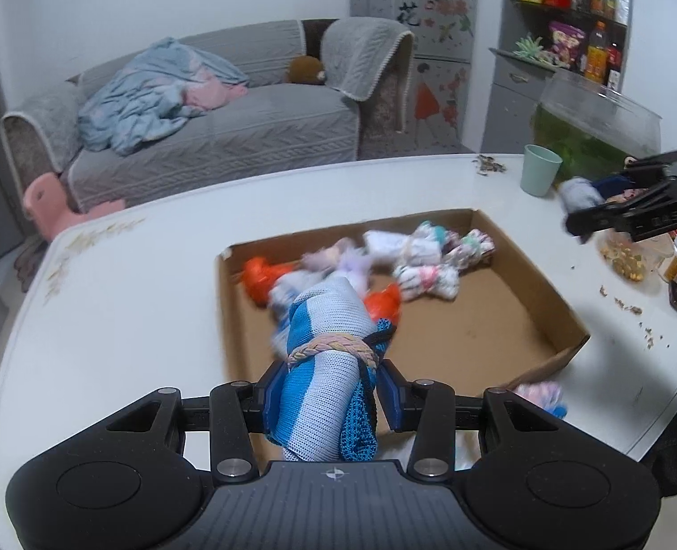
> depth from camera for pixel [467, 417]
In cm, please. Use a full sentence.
The estimated depth of pixel [467, 417] from the camera is 8.8 centimetres.
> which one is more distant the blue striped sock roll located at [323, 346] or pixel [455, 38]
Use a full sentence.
Between the blue striped sock roll located at [323, 346] and pixel [455, 38], the one lying at greater depth is pixel [455, 38].
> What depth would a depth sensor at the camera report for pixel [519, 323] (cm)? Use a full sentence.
The estimated depth of pixel [519, 323] from the camera is 31.6 centimetres.
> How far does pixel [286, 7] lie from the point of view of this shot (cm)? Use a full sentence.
The depth at pixel [286, 7] is 116.3 centimetres.
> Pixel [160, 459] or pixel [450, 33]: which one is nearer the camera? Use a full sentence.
Comparing pixel [160, 459] with pixel [450, 33], the nearer to the camera is pixel [160, 459].
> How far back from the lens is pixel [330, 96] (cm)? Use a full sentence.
From where the picture was taken, pixel [330, 96] is about 111.7 centimetres away.
